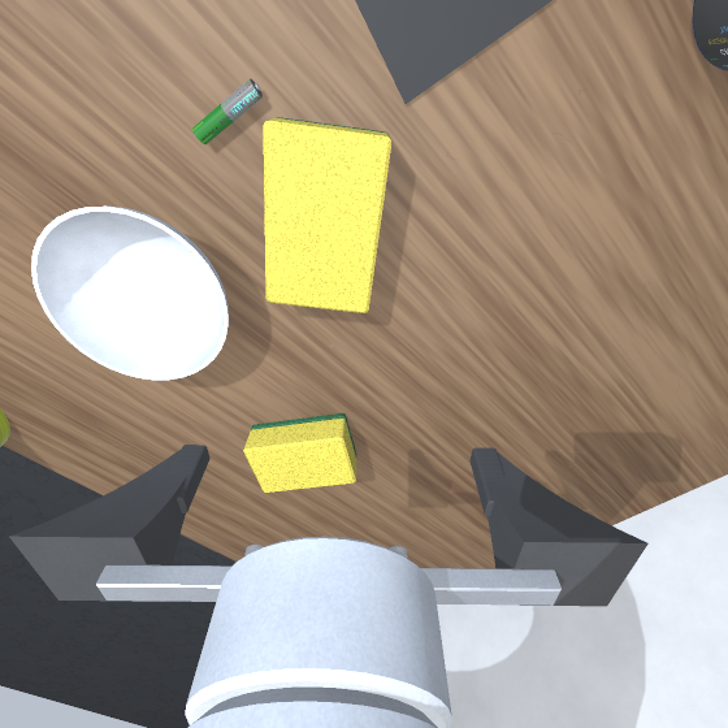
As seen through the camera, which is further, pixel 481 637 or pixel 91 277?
pixel 481 637

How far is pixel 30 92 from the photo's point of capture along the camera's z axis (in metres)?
0.236

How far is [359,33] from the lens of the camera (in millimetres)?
218

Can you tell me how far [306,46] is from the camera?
0.727 feet

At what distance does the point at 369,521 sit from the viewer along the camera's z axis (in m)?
0.450

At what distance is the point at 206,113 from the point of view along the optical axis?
240 mm

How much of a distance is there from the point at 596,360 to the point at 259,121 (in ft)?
0.965

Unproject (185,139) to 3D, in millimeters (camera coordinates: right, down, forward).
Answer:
(-107, -134, 248)

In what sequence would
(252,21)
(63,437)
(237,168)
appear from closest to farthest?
1. (252,21)
2. (237,168)
3. (63,437)

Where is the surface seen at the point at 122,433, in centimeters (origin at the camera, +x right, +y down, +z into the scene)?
(-22.3, 6.4, 38.4)

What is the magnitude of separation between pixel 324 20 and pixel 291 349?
0.671ft

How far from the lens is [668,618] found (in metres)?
0.426

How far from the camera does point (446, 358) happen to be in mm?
330

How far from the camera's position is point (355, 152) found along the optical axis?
0.223 metres

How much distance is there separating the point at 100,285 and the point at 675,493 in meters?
0.543

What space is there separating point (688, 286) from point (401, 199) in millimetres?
213

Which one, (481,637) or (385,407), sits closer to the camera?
(385,407)
